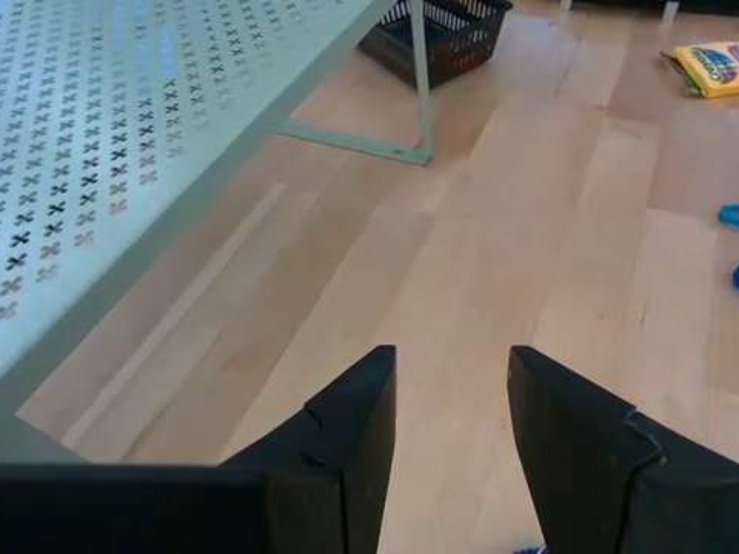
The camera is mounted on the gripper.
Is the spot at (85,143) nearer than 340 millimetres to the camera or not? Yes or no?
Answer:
Yes
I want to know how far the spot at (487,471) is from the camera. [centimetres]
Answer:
25.3
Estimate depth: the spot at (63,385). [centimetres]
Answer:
32.5
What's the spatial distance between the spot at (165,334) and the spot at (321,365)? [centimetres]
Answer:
11.1
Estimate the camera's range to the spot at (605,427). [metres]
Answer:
0.067
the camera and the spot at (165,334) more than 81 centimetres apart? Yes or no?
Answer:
No
